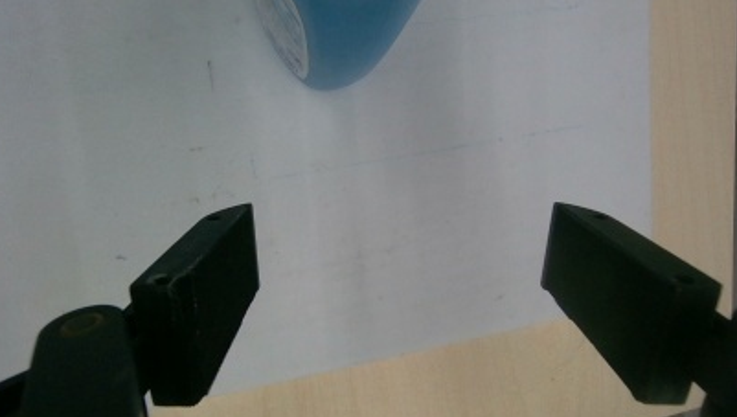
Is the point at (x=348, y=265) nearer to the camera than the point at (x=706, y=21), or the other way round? The point at (x=348, y=265).
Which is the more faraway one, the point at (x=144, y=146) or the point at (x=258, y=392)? The point at (x=258, y=392).
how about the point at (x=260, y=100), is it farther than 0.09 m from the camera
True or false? True.
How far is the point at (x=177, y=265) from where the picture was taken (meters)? About 0.070 m.
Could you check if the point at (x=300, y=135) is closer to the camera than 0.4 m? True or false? True.
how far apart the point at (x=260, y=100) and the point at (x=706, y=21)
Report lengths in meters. About 0.311 m.
